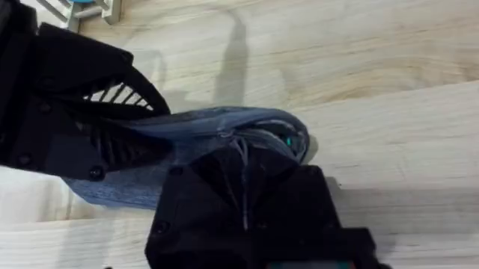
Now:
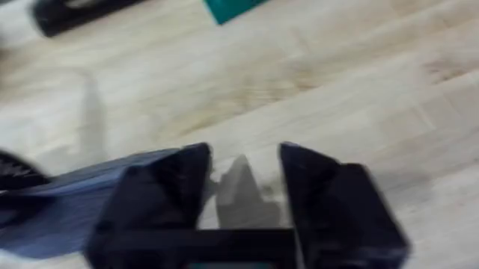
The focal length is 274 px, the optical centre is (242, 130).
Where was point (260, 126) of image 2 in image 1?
[438, 111]
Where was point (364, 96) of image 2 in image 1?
out of view
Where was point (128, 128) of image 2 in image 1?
[254, 81]
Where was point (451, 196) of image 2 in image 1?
out of view
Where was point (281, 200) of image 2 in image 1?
[458, 220]
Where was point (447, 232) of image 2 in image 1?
out of view
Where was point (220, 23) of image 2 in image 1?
out of view
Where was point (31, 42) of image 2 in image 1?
out of view
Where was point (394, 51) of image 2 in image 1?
out of view
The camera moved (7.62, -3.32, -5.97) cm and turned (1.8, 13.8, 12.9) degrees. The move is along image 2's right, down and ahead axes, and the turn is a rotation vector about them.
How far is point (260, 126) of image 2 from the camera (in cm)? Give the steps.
Same point in image 1: (438, 111)
Lens distortion: small
Without the rotation = (438, 111) rotated by (-1.8, -13.8, -12.9) degrees = (345, 90)
Disparity in x = 345 - 260 = 85 px
Pixels from centre = 345 - 242 = 103 px
Depth = (focal length · move right - pixels from centre · move ahead) / disparity = (274 · 7.62 - 103 · (-5.97)) / 85 = (2087.88 - (-614.91)) / 85 = 2702.79 / 85 = 31.8 cm
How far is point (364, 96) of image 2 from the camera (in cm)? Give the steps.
Same point in image 1: out of view, so can't triangulate
Depth ≈ 31.0 cm
